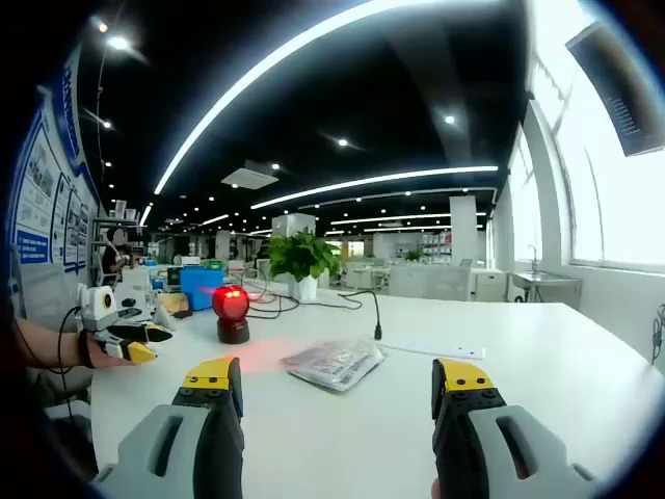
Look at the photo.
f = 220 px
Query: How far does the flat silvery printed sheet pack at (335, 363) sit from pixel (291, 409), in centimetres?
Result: about 13.4 centimetres
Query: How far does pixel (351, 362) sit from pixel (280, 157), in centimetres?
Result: about 402.0 centimetres
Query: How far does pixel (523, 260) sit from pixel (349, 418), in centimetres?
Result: about 352.6 centimetres
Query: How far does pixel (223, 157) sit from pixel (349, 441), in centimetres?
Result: about 441.5 centimetres
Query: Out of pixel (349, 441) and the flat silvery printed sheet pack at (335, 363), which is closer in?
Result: pixel (349, 441)
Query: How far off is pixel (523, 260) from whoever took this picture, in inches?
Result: about 99.4 inches
